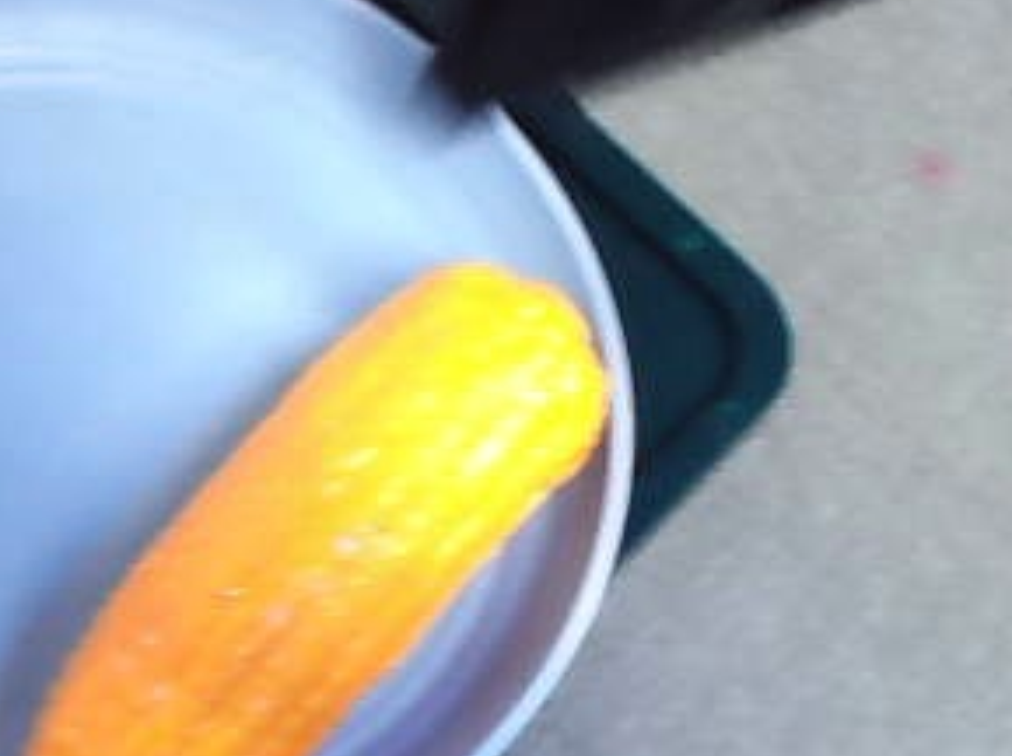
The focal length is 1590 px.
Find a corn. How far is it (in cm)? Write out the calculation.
Pixel: (313, 621)
Endpoints: (194, 499), (384, 674)
Apparent size = √((384 - 194)² + (674 - 499)²) = 258 px
Physical size ≈ 4.5 cm
Distance from the camera = focal length · physical size / apparent size = 1590 · 4.5 / 258 = 27.7 cm
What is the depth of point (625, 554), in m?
0.334
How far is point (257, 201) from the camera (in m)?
0.339
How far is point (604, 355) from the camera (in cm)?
31.5
